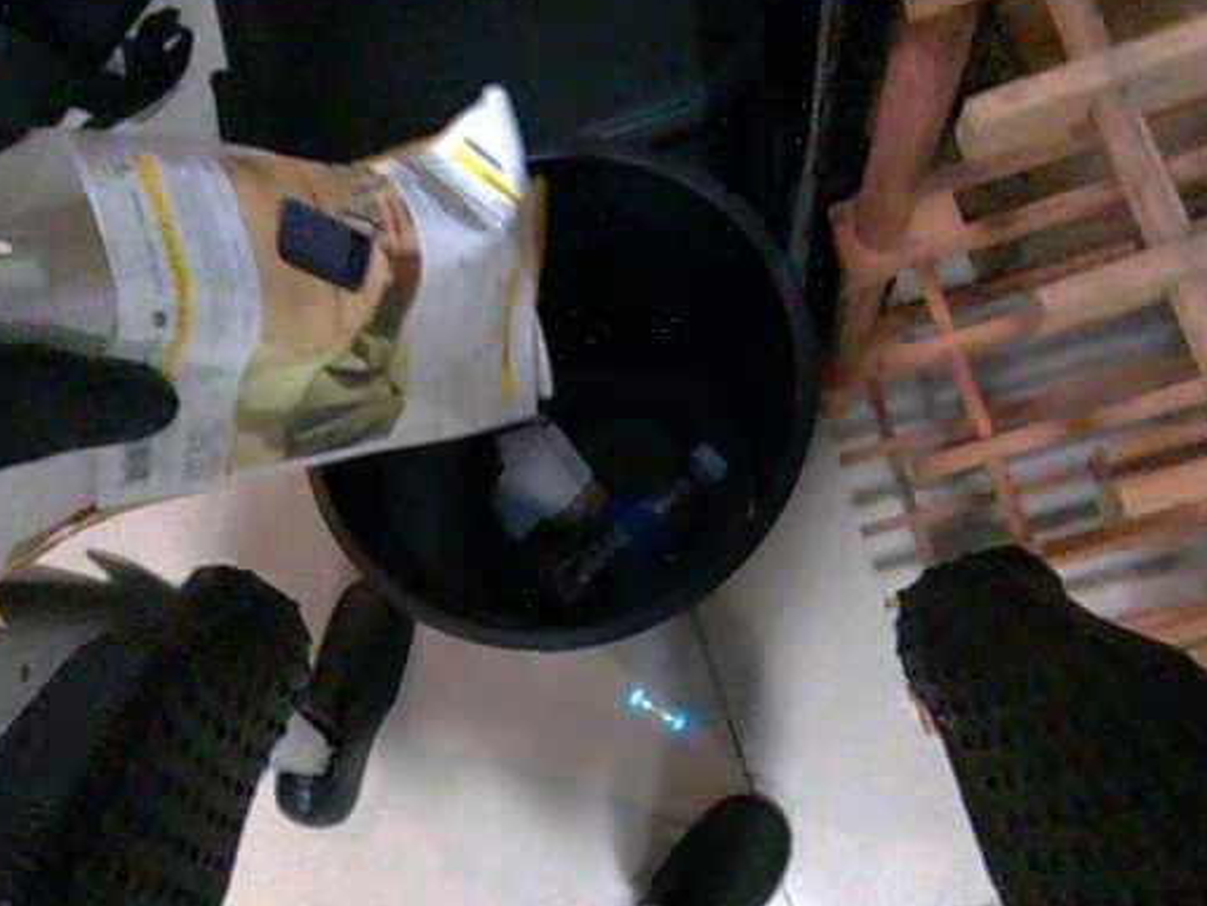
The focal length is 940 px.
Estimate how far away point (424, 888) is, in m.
0.671
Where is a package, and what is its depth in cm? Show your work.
Position in the image: (328, 309)
Edges: (141, 137), (264, 465)
Span in the image = √((264 - 141)² + (465 - 137)²) = 350 px
Physical span ≈ 9.1 cm
Distance = focal length × physical span / span in the image = 940 × 9.1 / 350 = 24.4 cm
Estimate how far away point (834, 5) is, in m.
0.308
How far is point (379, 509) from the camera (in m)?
0.529
